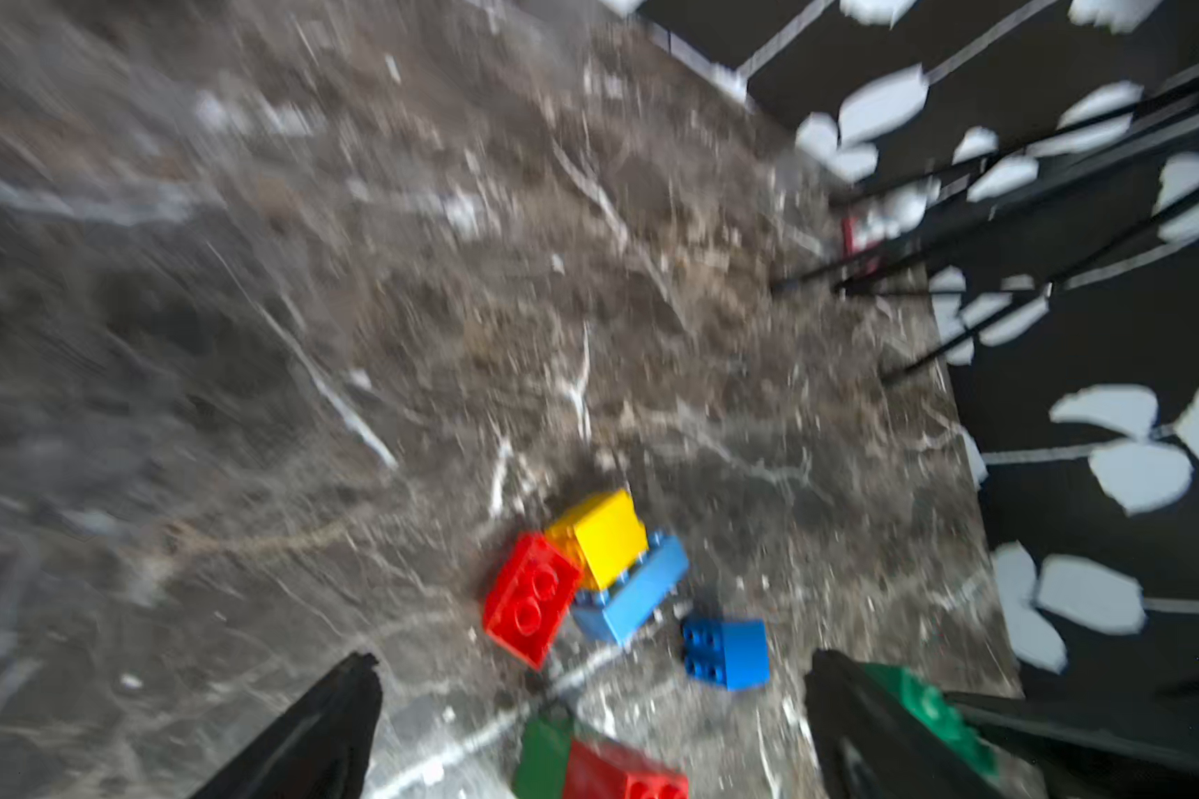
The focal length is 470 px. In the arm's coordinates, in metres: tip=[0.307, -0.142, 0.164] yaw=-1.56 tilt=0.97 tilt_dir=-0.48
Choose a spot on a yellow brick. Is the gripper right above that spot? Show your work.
Yellow brick: pixel (599, 535)
Spot straight below the gripper: (402, 628)
Offset right in the image: about 0.084 m
Offset up in the image: about 0.038 m
Image right, in the arm's axes = (cos(yaw), sin(yaw)) = (cos(-1.56), sin(-1.56)) = (0.011, -1.000)
Image up, in the arm's axes = (-sin(yaw), cos(yaw)) = (1.000, 0.011)
Move = offset right * image right + offset up * image up = 0.084 * (0.011, -1.000) + 0.038 * (1.000, 0.011) = (0.039, -0.084) m
Goal = tip + move = (0.307, -0.142) + (0.039, -0.084) = (0.346, -0.226) m
Distance to move = sqrt(0.039^2 + (-0.084)^2) = 0.093 m
Lined up (within 0.02 m)? 0.093 >= 0.02, so no
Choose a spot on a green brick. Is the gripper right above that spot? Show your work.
Green brick: pixel (548, 733)
Spot straight below the gripper: (402, 628)
Offset right in the image: about 0.066 m
Offset up in the image: about -0.044 m
Image right, in the arm's axes = (cos(yaw), sin(yaw)) = (cos(-1.56), sin(-1.56)) = (0.011, -1.000)
Image up, in the arm's axes = (-sin(yaw), cos(yaw)) = (1.000, 0.011)
Move = offset right * image right + offset up * image up = 0.066 * (0.011, -1.000) + (-0.044) * (1.000, 0.011) = (-0.043, -0.066) m
Goal = tip + move = (0.307, -0.142) + (-0.043, -0.066) = (0.264, -0.208) m
Distance to move = sqrt((-0.043)^2 + (-0.066)^2) = 0.079 m
Lined up (within 0.02 m)? 0.079 >= 0.02, so no
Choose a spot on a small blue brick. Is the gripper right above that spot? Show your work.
Small blue brick: pixel (608, 614)
Spot straight below the gripper: (402, 628)
Offset right in the image: about 0.090 m
Offset up in the image: about 0.003 m
Image right, in the arm's axes = (cos(yaw), sin(yaw)) = (cos(-1.56), sin(-1.56)) = (0.011, -1.000)
Image up, in the arm's axes = (-sin(yaw), cos(yaw)) = (1.000, 0.011)
Move = offset right * image right + offset up * image up = 0.090 * (0.011, -1.000) + 0.003 * (1.000, 0.011) = (0.004, -0.090) m
Goal = tip + move = (0.307, -0.142) + (0.004, -0.090) = (0.311, -0.232) m
Distance to move = sqrt(0.004^2 + (-0.090)^2) = 0.090 m
Lined up (within 0.02 m)? 0.090 >= 0.02, so no
